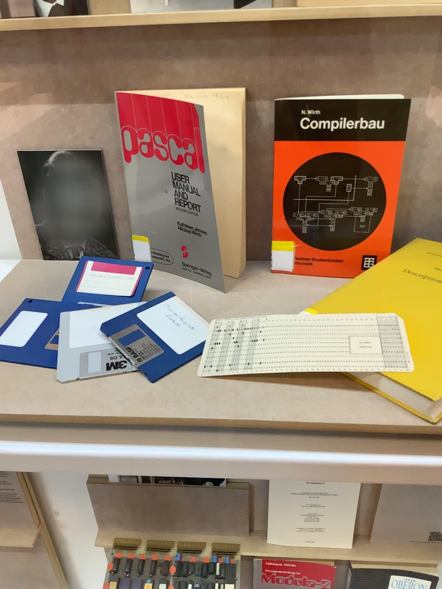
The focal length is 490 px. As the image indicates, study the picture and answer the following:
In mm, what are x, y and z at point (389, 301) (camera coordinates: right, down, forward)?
(170, 13, 493)

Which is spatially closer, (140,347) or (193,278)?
(140,347)

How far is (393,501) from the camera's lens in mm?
949

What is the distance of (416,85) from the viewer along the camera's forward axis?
53 cm

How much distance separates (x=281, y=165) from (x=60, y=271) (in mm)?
317

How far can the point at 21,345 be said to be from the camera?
49 centimetres

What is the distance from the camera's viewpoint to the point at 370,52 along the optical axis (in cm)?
53

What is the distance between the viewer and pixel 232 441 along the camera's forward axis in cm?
43

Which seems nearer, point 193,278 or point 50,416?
point 50,416

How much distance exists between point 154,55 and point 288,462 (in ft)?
1.46

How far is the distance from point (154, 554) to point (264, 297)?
0.70 m

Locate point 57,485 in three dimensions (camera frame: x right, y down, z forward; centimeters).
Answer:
(-34, 41, 103)

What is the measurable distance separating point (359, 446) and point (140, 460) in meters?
0.20

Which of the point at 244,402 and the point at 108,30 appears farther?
the point at 108,30

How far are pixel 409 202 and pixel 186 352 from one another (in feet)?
1.14

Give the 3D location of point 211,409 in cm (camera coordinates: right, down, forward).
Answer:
(-1, 10, 42)

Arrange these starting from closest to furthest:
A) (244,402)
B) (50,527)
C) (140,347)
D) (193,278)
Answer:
(244,402) → (140,347) → (193,278) → (50,527)

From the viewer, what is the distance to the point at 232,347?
1.56 ft

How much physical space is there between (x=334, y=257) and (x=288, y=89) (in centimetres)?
21

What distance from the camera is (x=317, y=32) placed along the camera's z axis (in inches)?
20.6

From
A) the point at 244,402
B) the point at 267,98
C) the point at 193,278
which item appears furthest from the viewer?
the point at 193,278

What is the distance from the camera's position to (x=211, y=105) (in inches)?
20.5

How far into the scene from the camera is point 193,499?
978 millimetres
